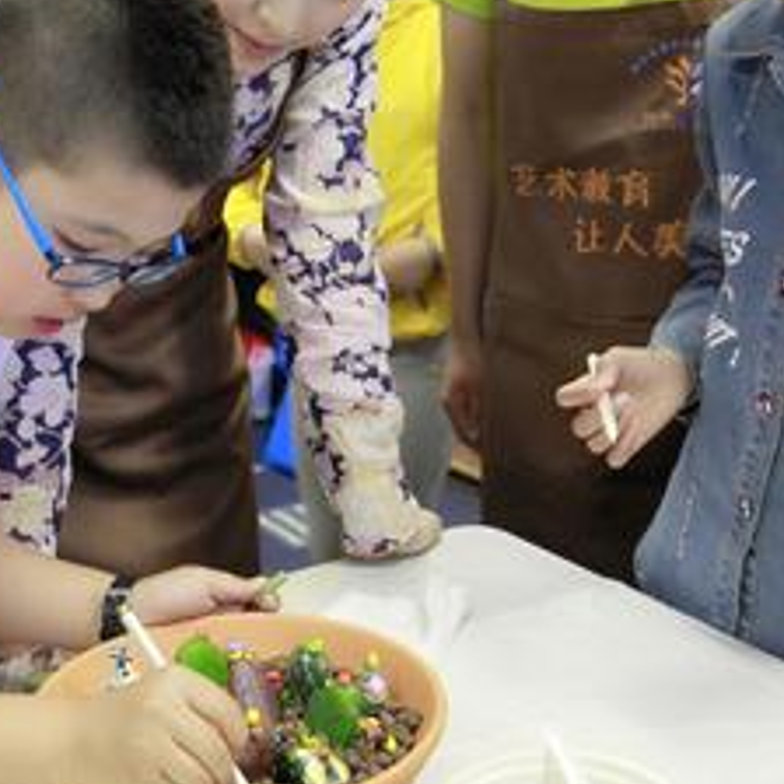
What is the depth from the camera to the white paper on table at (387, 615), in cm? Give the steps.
Edges: (342, 593), (456, 640)
Real size across the view ≈ 9.4 cm
Apparent size = √((456 - 342)² + (640 - 593)²) = 123 px
Focal length ≈ 1460 px
Distance = focal length × real size / apparent size = 1460 × 9.4 / 123 = 111.6 cm
